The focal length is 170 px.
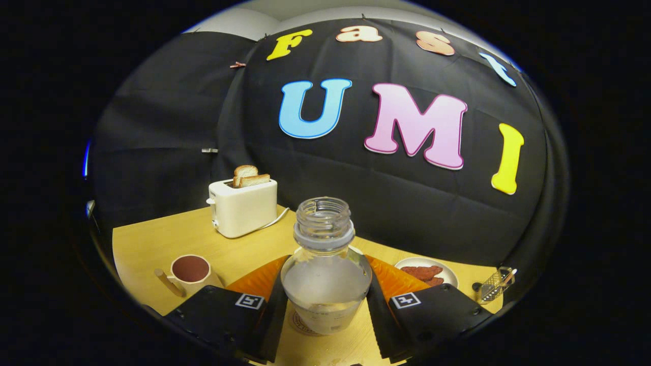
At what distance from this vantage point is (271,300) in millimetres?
74

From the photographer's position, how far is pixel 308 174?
64.7 centimetres

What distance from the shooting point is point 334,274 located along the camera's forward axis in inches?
3.67

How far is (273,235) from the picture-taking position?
0.491 m

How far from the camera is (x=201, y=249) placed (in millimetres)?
326

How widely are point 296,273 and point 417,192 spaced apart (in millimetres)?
499

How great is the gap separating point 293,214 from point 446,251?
2.085 feet

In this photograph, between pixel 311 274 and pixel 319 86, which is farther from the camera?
pixel 319 86

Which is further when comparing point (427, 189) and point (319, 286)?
point (427, 189)

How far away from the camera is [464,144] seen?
0.389m

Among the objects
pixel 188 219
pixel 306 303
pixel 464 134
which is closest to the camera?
pixel 306 303

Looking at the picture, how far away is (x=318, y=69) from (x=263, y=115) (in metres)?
0.368

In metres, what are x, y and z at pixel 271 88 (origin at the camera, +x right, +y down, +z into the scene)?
(-0.292, -0.591, 0.663)

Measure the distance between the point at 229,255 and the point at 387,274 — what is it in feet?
1.330

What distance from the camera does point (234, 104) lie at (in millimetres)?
811

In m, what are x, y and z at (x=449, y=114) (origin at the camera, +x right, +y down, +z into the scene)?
(0.397, -0.287, 0.387)

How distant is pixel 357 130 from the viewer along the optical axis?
534 millimetres

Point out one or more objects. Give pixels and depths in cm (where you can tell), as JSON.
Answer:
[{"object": "bottle", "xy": [325, 269], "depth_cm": 9.5}, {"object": "worktop", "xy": [152, 244]}, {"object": "toaster", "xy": [244, 206], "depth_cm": 43.1}]
